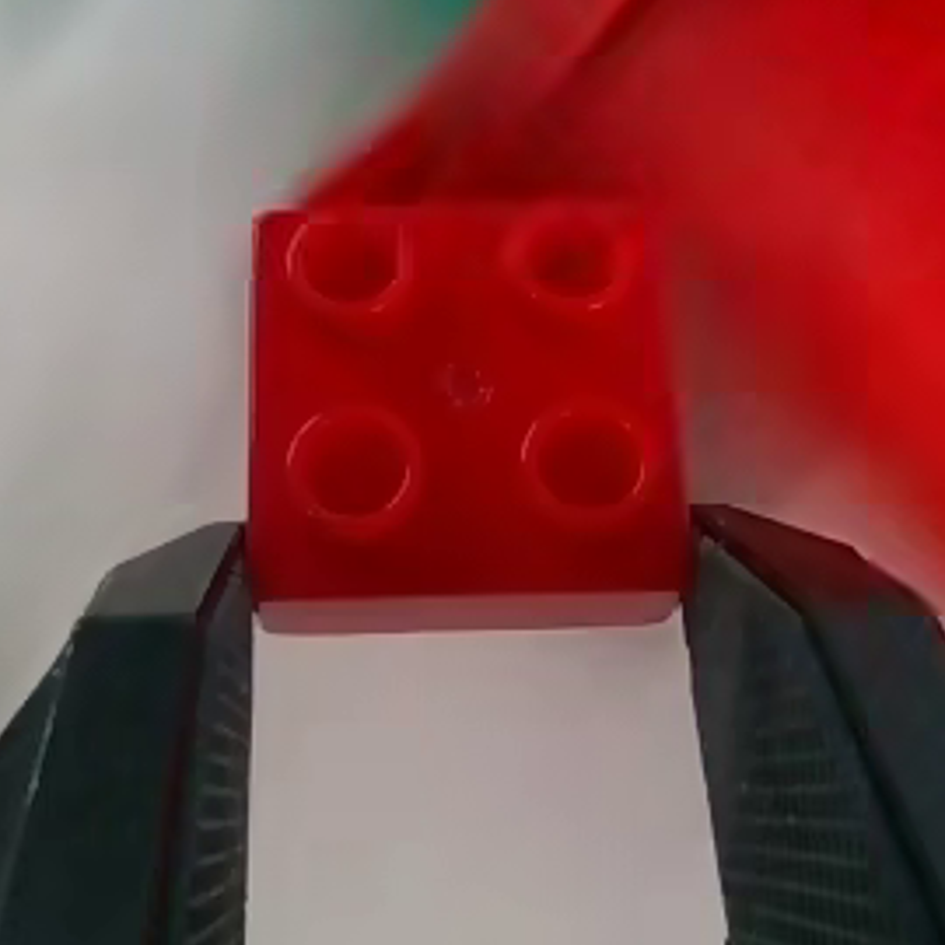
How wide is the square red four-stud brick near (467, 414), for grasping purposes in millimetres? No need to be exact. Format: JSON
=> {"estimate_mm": 30}
